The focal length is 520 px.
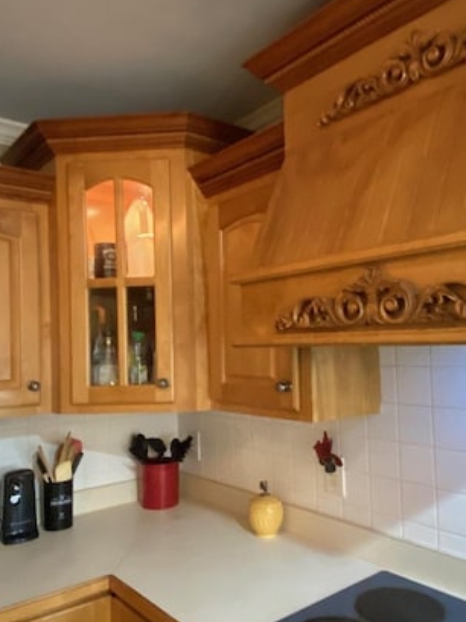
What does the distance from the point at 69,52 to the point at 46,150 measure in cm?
31

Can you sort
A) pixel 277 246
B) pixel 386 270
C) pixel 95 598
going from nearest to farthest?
pixel 386 270
pixel 277 246
pixel 95 598

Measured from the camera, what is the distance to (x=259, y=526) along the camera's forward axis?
164 cm

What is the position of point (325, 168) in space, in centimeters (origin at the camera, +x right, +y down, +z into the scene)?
(20, -30, 110)

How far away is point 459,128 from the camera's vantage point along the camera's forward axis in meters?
0.85

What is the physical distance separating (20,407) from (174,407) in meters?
0.47

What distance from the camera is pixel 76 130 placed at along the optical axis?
1638 millimetres

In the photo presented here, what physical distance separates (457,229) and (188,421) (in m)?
1.60

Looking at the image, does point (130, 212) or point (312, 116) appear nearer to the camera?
point (312, 116)

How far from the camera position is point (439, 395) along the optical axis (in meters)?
1.28

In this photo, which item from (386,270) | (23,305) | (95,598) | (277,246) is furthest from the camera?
(23,305)

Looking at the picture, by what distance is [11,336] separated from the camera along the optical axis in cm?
162

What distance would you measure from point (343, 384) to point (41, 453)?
1.14 metres

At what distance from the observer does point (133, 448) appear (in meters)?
2.07

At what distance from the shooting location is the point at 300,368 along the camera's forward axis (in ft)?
4.22

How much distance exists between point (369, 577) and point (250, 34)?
1.51 metres

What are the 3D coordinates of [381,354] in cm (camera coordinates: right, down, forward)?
(41, 12, 141)

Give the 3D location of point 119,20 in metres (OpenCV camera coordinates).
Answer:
(-0.29, -0.74, 1.38)

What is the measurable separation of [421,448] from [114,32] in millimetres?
1368

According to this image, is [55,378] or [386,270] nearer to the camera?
[386,270]

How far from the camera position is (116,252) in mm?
1678

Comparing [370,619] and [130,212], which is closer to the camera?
[370,619]

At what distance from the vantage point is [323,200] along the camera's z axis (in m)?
1.06
